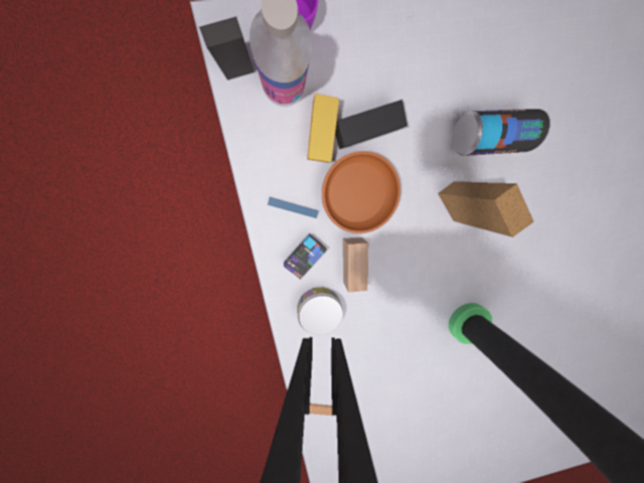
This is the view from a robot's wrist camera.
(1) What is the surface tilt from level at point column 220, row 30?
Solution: 0°
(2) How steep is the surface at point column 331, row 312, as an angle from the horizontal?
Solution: 0°
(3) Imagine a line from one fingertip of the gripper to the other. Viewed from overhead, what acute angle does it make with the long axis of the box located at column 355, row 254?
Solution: 87°
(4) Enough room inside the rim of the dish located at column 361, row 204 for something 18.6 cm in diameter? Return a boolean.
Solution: false
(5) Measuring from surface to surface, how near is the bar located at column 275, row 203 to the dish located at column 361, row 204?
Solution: 1.5 cm
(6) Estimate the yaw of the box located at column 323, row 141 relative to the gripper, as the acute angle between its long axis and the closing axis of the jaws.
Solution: 84°
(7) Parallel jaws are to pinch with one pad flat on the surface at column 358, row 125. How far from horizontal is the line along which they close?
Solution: 90°
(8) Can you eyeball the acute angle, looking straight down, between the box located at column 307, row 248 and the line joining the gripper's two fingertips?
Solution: 49°
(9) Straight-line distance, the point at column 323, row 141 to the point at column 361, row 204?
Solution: 12.5 cm
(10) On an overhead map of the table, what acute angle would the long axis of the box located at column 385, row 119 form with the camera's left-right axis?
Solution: 18°
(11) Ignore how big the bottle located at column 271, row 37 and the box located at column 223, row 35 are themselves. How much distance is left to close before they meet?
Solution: 1.1 cm
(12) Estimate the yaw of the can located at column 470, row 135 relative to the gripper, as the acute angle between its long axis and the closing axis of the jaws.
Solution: 4°
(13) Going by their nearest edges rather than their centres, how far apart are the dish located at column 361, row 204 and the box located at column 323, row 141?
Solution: 0.6 cm
